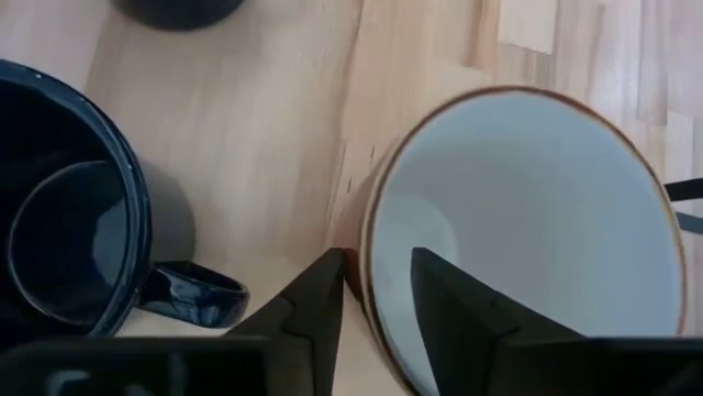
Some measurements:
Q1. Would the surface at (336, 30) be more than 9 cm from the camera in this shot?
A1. Yes

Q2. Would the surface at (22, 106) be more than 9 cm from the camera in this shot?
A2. Yes

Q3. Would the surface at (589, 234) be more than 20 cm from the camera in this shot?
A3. No

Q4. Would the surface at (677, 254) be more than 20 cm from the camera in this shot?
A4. No

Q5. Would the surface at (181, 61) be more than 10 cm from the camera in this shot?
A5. Yes

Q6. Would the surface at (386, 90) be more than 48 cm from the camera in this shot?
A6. No

